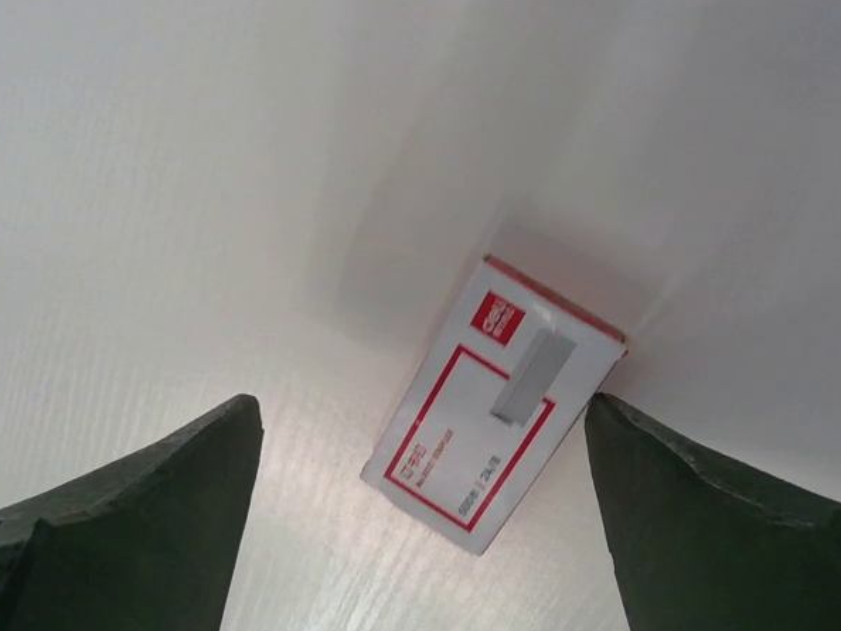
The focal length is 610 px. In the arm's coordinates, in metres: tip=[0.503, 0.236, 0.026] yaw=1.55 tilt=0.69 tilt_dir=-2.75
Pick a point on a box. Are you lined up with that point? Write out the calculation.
Box: pixel (523, 355)
Spot straight below the gripper: (426, 400)
Gap right in the picture ≈ 0.024 m
Gap up in the picture ≈ 0.013 m
Picture right, in the arm's axes = (cos(yaw), sin(yaw)) = (cos(1.55), sin(1.55)) = (0.021, 1.000)
Picture up, in the arm's axes = (-sin(yaw), cos(yaw)) = (-1.000, 0.021)
Move = gap right * picture right + gap up * picture up = 0.024 * (0.021, 1.000) + 0.013 * (-1.000, 0.021) = (-0.012, 0.024) m
Target = tip + move = (0.503, 0.236) + (-0.012, 0.024) = (0.491, 0.260) m
Length of the move = sqrt((-0.012)^2 + 0.024^2) = 0.027 m
Lined up (within 0.02 m)? 0.027 >= 0.02, so no
